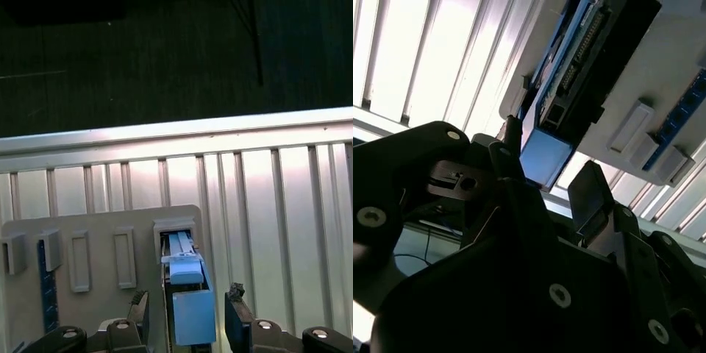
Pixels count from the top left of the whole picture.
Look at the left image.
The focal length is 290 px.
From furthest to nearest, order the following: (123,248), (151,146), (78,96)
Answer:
(78,96) > (151,146) > (123,248)

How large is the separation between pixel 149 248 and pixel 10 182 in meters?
0.163

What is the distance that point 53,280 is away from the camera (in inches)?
11.27

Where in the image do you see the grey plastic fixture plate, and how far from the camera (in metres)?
[104, 235], 0.293 metres

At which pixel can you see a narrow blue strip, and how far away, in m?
(48, 290), 0.275 m

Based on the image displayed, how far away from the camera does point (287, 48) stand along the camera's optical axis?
1.166 meters

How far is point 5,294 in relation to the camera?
292mm

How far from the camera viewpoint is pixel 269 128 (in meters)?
0.311

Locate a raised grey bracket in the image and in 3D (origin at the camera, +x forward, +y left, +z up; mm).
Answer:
(175, 227), at (264, 1, -46)

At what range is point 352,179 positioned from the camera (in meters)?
0.312

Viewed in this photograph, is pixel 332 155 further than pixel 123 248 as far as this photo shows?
Yes

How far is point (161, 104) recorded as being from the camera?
1131mm

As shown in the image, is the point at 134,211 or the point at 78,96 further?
the point at 78,96

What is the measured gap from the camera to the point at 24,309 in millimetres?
290

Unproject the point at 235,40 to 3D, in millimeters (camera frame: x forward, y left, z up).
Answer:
(1153, -229, 536)

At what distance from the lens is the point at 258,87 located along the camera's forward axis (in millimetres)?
1149

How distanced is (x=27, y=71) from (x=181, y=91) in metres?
0.609

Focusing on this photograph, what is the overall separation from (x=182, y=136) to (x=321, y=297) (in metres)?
0.222

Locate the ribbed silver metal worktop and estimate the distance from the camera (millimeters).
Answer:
(287,220), 308 millimeters

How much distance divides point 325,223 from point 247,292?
11.0 centimetres

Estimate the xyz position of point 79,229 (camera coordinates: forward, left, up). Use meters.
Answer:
(0.293, 0.099, -0.054)
